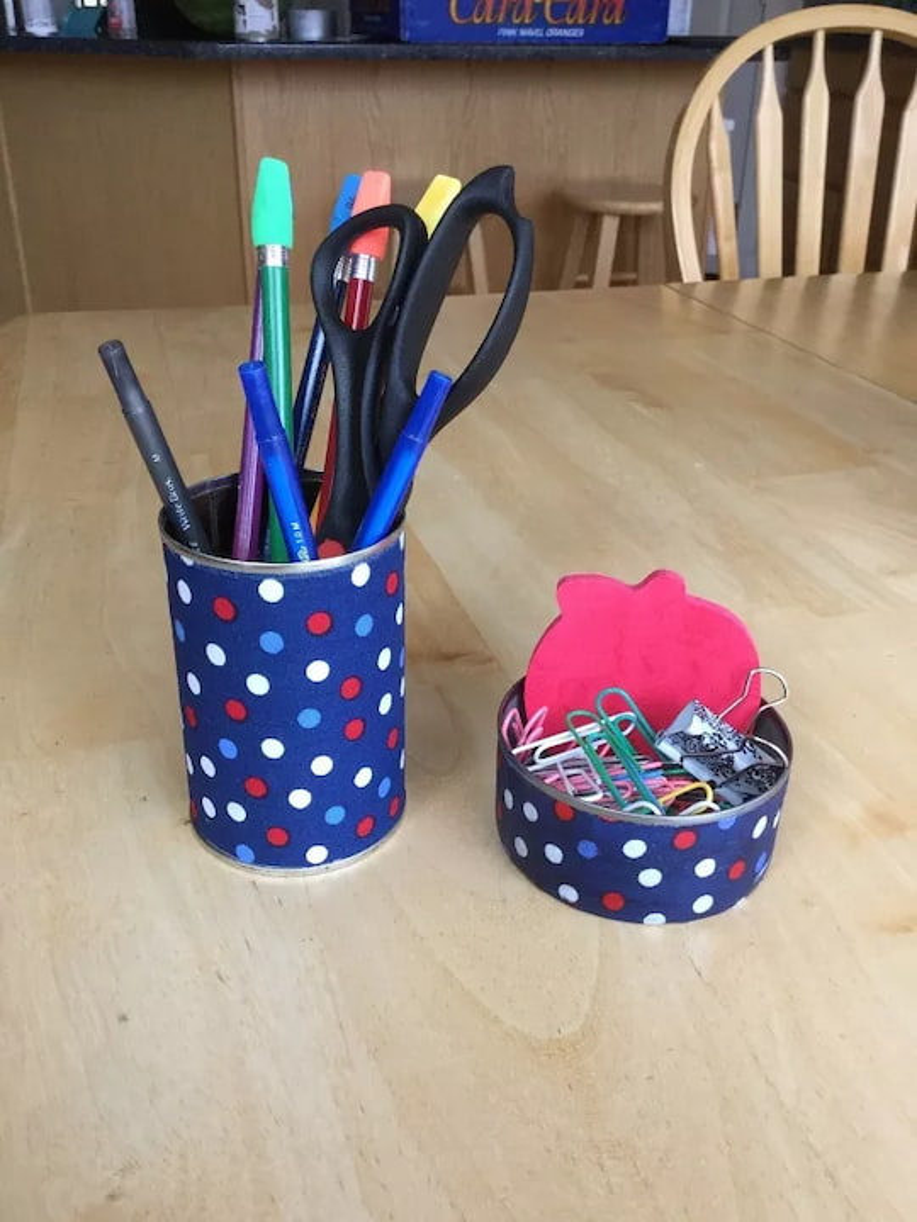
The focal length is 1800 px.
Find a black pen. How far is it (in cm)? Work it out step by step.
Location: (153, 447)
Edges: (107, 341), (199, 550)
Size in the image = √((199 - 107)² + (550 - 341)²) = 228 px
True size ≈ 7.1 cm
Depth = focal length · true size / size in the image = 1800 · 7.1 / 228 = 56.1 cm
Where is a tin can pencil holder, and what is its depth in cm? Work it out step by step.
Location: (289, 695)
Edges: (235, 477), (316, 868)
Size in the image = √((316 - 235)² + (868 - 477)²) = 399 px
True size ≈ 12.8 cm
Depth = focal length · true size / size in the image = 1800 · 12.8 / 399 = 57.7 cm
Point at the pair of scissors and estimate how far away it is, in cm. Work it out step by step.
Location: (408, 333)
Edges: (320, 533), (493, 167)
Size in the image = √((493 - 320)² + (533 - 167)²) = 405 px
True size ≈ 12.7 cm
Depth = focal length · true size / size in the image = 1800 · 12.7 / 405 = 56.4 cm
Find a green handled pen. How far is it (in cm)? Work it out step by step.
Location: (275, 301)
Edges: (272, 158), (282, 559)
Size in the image = √((282 - 272)² + (559 - 158)²) = 401 px
True size ≈ 12.3 cm
Depth = focal length · true size / size in the image = 1800 · 12.3 / 401 = 55.2 cm
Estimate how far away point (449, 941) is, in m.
0.58
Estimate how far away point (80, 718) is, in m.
0.70
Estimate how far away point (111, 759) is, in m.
0.67
